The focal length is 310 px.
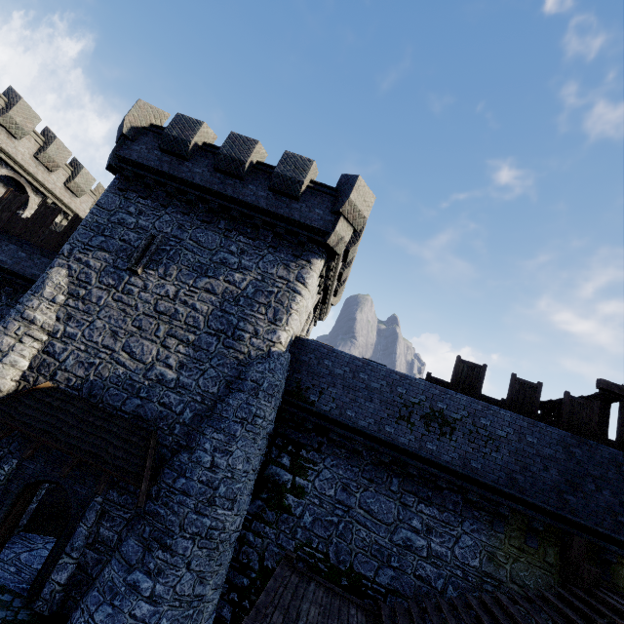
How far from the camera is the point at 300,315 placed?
12445 mm

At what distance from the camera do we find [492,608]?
777cm

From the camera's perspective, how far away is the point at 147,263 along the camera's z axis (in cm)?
1230

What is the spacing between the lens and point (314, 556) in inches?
423

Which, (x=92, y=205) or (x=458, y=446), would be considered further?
(x=92, y=205)

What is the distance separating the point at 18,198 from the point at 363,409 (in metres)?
19.9

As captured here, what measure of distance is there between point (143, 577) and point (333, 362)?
8.61 m

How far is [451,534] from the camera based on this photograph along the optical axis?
10.4 metres

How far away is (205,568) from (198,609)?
3.37 ft

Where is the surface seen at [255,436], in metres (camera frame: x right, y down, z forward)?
(-1.87, 4.14, 10.40)

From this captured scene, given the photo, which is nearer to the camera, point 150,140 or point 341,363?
point 341,363

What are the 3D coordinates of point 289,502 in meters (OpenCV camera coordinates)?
(-0.84, 6.98, 11.42)

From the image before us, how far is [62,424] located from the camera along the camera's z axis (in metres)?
9.88

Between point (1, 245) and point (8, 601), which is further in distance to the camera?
point (1, 245)

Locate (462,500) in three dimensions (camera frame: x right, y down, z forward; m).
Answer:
(5.18, 6.49, 10.73)

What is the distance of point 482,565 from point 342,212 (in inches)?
514

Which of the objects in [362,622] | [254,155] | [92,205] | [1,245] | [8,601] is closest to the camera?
[362,622]

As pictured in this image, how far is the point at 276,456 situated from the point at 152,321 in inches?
274

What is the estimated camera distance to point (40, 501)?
13258 mm

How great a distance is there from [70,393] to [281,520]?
857cm

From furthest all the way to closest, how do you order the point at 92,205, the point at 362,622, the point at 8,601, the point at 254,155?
the point at 92,205, the point at 254,155, the point at 8,601, the point at 362,622

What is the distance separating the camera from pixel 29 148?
18.7m

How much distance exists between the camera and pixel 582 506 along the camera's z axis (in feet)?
32.3
